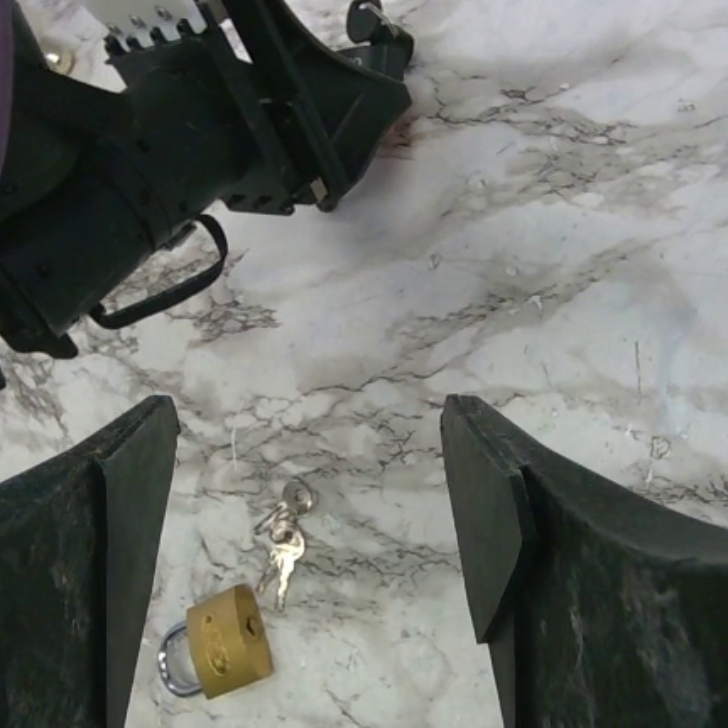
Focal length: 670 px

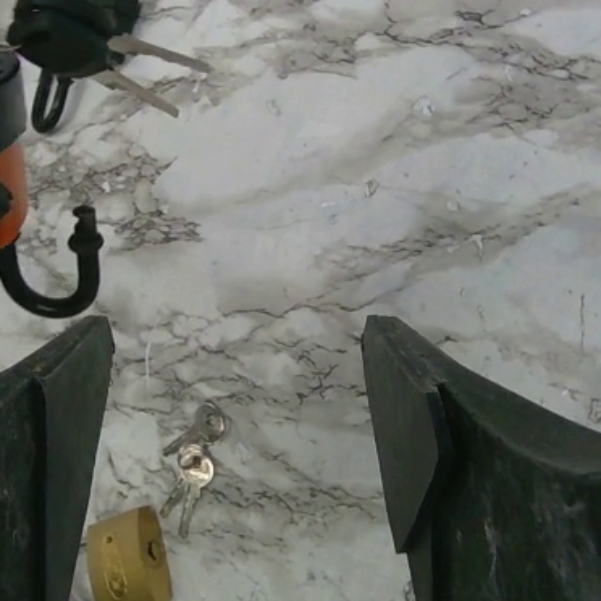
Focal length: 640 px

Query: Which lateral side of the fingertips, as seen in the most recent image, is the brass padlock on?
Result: Left
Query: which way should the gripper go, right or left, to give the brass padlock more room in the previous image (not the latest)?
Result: Right
